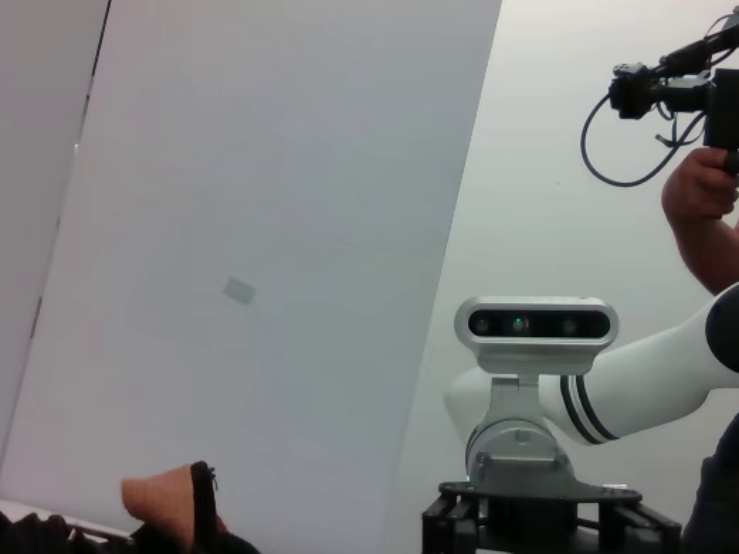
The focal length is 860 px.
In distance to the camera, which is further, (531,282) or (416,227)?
(531,282)

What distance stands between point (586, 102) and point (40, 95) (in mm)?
1802

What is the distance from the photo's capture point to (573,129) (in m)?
2.370

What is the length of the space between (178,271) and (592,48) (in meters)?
1.761

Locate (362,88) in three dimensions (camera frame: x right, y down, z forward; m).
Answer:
(-0.007, -0.195, 0.897)

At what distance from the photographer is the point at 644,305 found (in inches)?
93.76

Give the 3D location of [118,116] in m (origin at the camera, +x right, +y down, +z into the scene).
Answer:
(-0.259, -0.166, 0.901)

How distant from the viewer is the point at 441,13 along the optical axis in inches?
35.54

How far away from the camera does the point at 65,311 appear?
2.921 ft

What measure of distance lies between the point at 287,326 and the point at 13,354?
0.895 ft

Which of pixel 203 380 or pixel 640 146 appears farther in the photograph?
pixel 640 146

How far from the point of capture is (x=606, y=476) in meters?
2.491

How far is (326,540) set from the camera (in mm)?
867

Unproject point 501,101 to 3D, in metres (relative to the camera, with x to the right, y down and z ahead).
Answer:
(0.360, -0.480, 2.379)

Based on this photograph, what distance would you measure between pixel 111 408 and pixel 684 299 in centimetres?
187.3

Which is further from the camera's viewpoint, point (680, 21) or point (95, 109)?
point (680, 21)

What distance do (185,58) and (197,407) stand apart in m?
0.361

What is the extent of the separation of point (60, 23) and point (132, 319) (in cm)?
29.4

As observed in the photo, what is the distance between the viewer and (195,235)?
0.892m

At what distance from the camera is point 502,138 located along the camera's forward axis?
238.2cm

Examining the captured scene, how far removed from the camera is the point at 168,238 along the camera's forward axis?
89.3 cm
